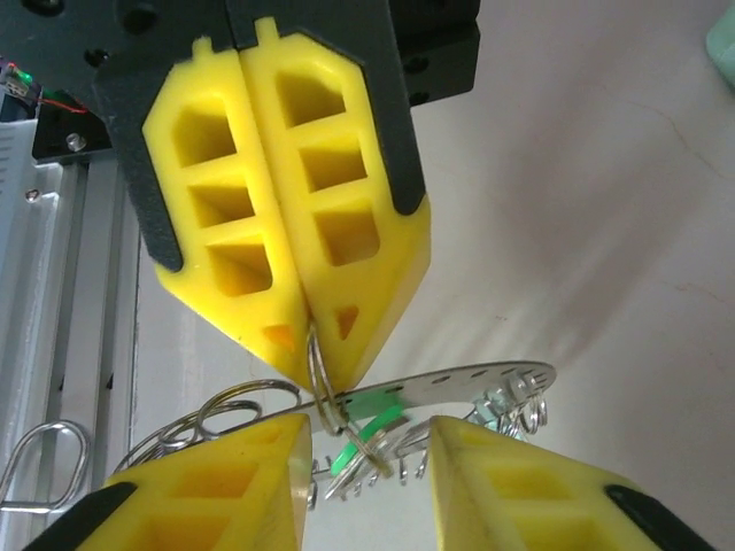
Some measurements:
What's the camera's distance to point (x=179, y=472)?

Approximately 2.6 in.

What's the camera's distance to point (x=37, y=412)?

Approximately 10.3 in.

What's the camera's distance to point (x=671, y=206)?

Approximately 12.5 in.

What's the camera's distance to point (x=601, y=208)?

Approximately 12.5 in.

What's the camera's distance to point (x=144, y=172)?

Approximately 3.2 in.

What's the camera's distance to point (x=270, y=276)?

Approximately 3.8 in.

